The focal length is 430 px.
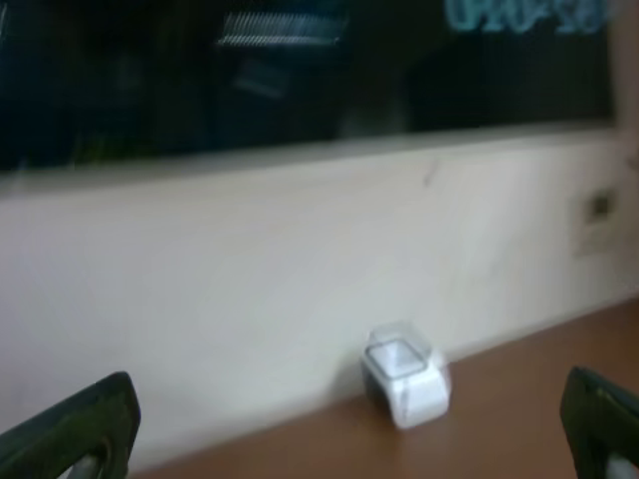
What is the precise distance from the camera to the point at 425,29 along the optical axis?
733mm

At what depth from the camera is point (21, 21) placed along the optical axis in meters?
0.55

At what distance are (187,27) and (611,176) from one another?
88.9 centimetres

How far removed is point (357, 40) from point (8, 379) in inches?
26.77

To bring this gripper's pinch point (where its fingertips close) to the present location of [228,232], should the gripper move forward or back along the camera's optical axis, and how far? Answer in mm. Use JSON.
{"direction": "forward", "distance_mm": 548}

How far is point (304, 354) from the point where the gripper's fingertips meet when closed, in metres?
0.61

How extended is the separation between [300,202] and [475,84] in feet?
1.32

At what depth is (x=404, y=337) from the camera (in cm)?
65.4

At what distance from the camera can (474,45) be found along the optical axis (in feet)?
2.52

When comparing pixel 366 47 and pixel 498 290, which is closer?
pixel 366 47

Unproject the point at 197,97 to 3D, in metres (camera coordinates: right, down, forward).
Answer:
(-0.168, -0.198, 0.616)

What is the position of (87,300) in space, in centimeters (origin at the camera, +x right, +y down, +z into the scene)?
(-30.3, 8.0, 58.9)

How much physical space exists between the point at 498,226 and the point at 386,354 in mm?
360

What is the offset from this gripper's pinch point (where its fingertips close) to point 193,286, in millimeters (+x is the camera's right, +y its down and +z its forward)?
(-184, 33, 536)

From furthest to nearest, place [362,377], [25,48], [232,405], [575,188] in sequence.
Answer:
[575,188], [362,377], [232,405], [25,48]

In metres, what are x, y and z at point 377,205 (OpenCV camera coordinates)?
(0.098, -0.056, 0.717)

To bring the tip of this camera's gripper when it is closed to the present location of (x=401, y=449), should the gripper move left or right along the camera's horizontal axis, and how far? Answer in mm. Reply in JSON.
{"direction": "right", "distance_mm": 93}

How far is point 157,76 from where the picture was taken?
598 millimetres

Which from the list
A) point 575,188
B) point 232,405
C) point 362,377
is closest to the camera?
point 232,405

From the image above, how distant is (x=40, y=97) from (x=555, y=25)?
90.2 cm

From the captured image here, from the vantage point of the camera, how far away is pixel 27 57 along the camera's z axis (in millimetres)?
551

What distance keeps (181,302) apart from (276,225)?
17.4 cm

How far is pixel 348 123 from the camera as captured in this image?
27.23 inches

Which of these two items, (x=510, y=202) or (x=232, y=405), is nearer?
(x=232, y=405)

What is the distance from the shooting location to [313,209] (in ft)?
2.24

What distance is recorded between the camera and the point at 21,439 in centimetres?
6.9
